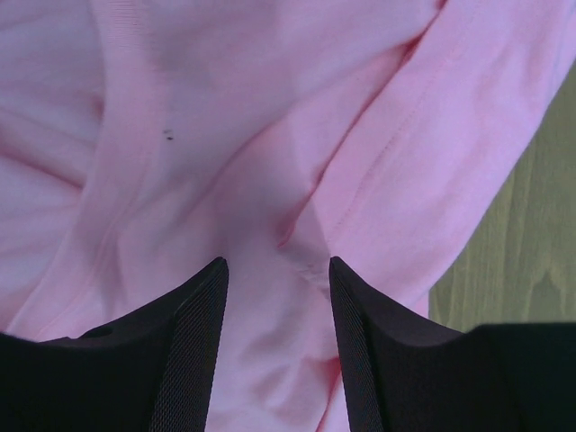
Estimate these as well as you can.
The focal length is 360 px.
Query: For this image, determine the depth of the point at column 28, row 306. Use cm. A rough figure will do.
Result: 15 centimetres
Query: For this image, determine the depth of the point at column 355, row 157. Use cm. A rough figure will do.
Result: 16 centimetres
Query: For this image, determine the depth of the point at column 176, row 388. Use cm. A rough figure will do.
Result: 8 centimetres
